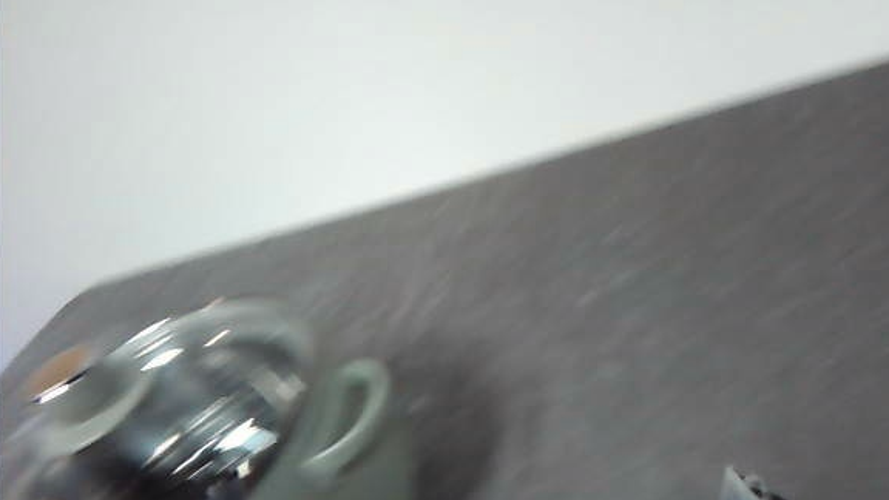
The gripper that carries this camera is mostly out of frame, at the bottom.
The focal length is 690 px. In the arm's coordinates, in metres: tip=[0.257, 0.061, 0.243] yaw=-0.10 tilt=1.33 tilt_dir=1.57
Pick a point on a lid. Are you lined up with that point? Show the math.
Lid: pixel (193, 402)
Spot straight below the gripper: below the image
Gap right in the image ≈ -0.272 m
Gap up in the image ≈ 0.275 m
Image right, in the arm's axes = (cos(yaw), sin(yaw)) = (cos(-0.10), sin(-0.10)) = (0.995, -0.100)
Image up, in the arm's axes = (-sin(yaw), cos(yaw)) = (0.100, 0.995)
Move = gap right · image right + gap up · image up = -0.272 · (0.995, -0.100) + 0.275 · (0.100, 0.995) = (-0.243, 0.301) m
New position = tip + move = (0.257, 0.061) + (-0.243, 0.301) = (0.014, 0.362) m
Distance to move = √((-0.243)² + 0.301²) = 0.387 m
Lined up (within 0.02 m)? 0.387 ≥ 0.02, so no
